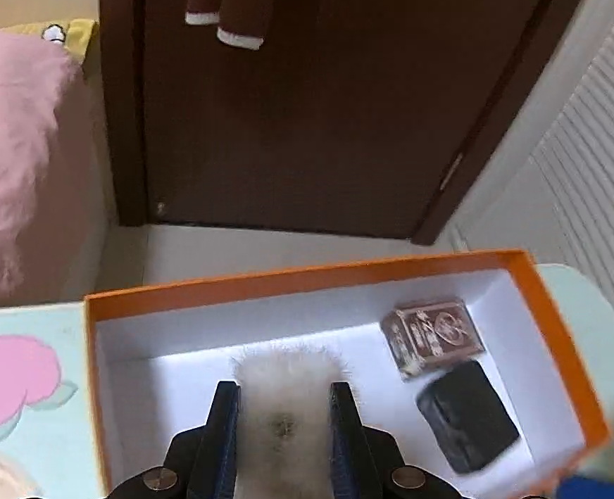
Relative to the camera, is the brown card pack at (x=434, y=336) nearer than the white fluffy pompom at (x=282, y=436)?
no
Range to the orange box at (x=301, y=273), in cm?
about 19.0 centimeters
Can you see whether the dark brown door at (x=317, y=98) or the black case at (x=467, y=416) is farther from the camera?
the dark brown door
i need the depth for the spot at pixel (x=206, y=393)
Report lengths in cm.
about 20.4 centimeters
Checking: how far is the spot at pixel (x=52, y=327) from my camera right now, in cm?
about 20.4 centimeters
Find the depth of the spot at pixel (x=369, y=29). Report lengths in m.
about 0.641 meters
